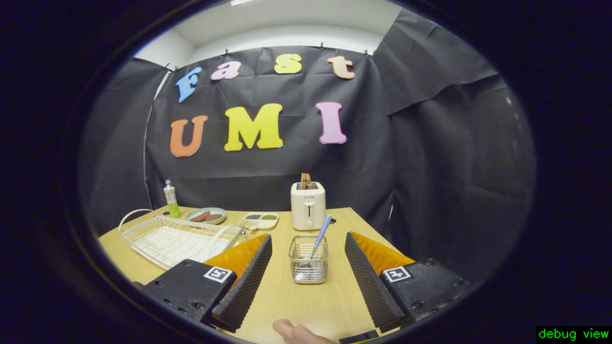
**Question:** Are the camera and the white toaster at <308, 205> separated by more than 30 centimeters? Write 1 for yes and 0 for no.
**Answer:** 1

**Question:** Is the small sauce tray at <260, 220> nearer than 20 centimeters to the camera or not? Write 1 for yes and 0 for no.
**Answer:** 0

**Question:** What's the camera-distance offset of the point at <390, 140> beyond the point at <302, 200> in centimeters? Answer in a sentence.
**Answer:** The point at <390, 140> is farther by 36.7 centimeters.

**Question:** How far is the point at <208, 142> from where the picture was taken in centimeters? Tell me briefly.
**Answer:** Maybe 74.4 centimeters.

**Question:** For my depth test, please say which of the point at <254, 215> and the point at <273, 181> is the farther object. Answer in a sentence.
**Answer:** The farther one is the point at <273, 181>.

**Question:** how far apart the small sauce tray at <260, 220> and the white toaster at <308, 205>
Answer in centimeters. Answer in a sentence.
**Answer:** My estimate is 24.2 centimeters.

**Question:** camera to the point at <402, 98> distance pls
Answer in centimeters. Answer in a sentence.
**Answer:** It's 66.3 centimeters away.

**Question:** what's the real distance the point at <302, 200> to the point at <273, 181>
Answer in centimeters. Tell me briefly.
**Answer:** Estimated: 36.6 centimeters.

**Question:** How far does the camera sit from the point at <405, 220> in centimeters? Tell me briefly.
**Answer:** About 74.0 centimeters.

